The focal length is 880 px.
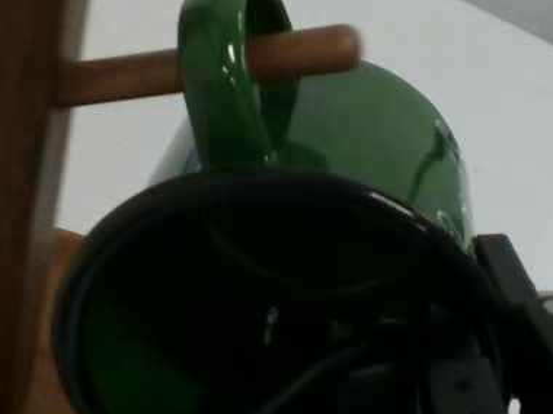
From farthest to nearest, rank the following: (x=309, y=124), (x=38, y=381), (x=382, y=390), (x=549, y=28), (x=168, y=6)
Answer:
(x=549, y=28) > (x=168, y=6) > (x=38, y=381) > (x=309, y=124) > (x=382, y=390)

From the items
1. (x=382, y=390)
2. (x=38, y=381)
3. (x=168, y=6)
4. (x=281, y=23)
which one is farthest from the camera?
(x=168, y=6)

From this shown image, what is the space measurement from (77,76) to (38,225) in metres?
0.04

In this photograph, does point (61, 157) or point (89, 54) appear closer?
point (61, 157)

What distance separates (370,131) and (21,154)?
72mm

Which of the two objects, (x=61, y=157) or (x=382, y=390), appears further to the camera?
(x=61, y=157)

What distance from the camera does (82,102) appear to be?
0.18 m

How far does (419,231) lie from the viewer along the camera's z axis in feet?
0.48

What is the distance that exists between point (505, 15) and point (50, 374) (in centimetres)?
76.0

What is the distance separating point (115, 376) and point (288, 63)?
0.07 meters

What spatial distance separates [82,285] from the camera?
6.14 inches

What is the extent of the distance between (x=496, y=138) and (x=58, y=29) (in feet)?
1.22

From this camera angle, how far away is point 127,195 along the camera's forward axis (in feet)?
1.23

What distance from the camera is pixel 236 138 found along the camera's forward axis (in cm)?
15.2

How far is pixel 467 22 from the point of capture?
1.964 feet

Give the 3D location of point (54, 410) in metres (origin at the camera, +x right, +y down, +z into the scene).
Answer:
(-0.066, 0.061, 0.272)

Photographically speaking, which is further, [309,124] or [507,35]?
[507,35]

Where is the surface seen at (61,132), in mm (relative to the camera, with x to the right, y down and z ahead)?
(-47, -16, 196)

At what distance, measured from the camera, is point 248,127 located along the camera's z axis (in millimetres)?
152

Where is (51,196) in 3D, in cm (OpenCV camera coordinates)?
(-5.2, -0.2, 20.8)

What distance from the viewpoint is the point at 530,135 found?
1.677ft

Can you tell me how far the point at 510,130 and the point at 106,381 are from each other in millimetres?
382

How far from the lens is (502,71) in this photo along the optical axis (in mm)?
560
